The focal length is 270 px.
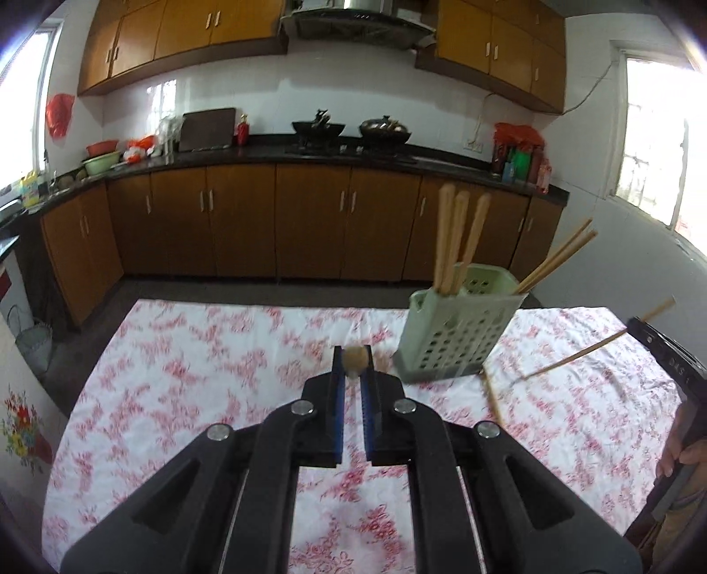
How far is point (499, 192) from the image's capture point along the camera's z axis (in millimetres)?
1349

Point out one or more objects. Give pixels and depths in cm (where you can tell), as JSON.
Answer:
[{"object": "bamboo chopstick", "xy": [356, 361]}, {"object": "pale green perforated holder", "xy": [460, 336], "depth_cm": 28.5}, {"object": "floral tablecloth", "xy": [198, 375], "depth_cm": 28.3}]

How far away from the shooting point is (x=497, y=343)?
397 mm

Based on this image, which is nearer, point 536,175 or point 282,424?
point 282,424

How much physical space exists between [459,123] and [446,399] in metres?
1.96

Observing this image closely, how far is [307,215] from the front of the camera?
1331 millimetres

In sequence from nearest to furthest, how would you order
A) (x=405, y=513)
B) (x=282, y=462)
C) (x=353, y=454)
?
(x=282, y=462)
(x=405, y=513)
(x=353, y=454)

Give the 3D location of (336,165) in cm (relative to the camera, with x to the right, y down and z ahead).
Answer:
(-7.4, -58.8, 121.0)

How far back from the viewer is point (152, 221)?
1.20 meters

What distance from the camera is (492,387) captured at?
319 mm

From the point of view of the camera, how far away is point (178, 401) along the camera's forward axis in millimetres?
246

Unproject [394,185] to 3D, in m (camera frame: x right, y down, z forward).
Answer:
(0.214, -0.519, 1.294)

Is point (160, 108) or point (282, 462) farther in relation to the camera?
point (160, 108)

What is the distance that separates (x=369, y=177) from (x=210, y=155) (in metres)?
0.86

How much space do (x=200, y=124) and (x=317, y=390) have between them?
195.9 cm

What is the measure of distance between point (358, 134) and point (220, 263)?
3.921 ft

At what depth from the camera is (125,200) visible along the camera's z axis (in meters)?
1.10

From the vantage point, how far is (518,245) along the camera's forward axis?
155.1 centimetres
